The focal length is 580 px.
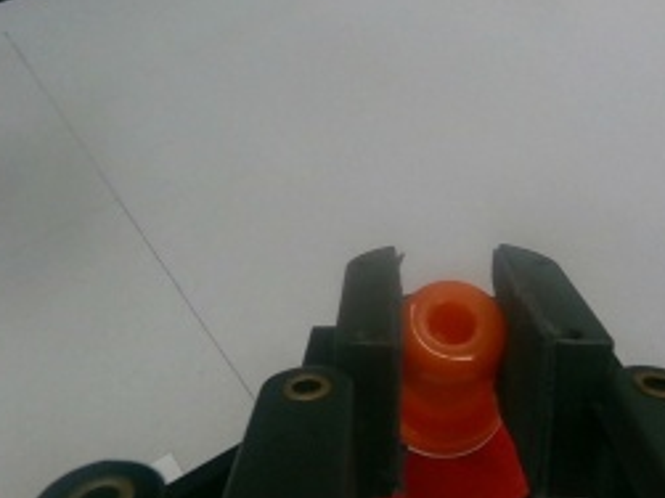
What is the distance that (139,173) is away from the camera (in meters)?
0.239

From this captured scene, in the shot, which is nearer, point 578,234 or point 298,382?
point 298,382

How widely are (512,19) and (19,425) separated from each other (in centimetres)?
25.7

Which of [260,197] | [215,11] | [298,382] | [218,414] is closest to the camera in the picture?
[298,382]

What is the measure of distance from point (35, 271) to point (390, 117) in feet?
0.465

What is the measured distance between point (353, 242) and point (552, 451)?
12.3 cm

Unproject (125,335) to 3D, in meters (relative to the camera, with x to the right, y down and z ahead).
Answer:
(-0.062, 0.026, 0.182)

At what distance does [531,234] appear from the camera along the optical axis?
0.585 ft

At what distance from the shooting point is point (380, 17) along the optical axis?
11.60 inches

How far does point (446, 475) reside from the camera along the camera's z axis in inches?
4.75

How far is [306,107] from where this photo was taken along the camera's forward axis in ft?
0.821

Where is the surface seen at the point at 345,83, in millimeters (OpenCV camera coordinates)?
(7, -73, 258)

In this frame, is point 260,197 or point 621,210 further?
point 260,197

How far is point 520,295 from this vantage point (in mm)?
84

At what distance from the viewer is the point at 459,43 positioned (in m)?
0.265

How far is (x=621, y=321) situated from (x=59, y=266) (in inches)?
7.21

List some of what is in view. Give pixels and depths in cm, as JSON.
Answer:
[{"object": "orange stamp handle", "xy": [451, 345], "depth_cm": 9.1}]

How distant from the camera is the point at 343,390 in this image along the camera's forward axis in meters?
0.069
